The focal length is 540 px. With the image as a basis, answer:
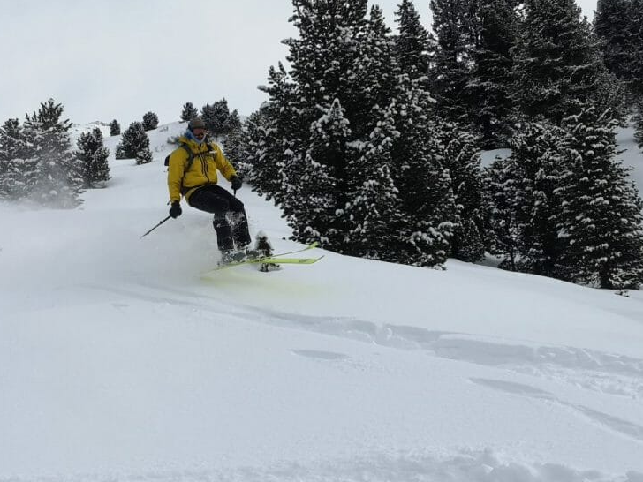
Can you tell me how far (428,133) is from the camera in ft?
63.1

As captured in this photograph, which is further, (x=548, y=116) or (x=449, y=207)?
(x=548, y=116)

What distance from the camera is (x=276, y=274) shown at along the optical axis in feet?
28.2

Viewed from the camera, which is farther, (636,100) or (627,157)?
(636,100)

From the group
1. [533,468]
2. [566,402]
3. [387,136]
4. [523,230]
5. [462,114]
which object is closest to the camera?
[533,468]

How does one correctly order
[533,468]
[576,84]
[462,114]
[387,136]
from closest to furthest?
1. [533,468]
2. [387,136]
3. [576,84]
4. [462,114]

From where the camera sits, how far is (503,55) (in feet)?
139

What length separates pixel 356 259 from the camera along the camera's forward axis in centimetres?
1043

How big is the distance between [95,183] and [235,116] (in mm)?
20410

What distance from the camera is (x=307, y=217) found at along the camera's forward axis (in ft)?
55.7

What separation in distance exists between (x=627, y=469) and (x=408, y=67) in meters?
19.5

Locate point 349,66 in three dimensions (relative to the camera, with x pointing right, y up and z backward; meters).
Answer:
(0.93, 5.73, -17.81)

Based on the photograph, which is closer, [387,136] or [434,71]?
[387,136]

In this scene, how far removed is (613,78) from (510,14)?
1147cm

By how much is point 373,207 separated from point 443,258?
3.68 metres

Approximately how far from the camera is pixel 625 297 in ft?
32.9

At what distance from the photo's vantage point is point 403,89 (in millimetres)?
17889

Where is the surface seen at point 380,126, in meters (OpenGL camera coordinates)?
(1.85, 3.57, -16.81)

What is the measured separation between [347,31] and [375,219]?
21.2ft

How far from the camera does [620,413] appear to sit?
3.84 metres

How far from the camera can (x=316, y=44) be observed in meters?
18.6

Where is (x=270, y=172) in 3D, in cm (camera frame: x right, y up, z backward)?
(-179, 245, -1949)

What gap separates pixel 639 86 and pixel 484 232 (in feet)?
76.4
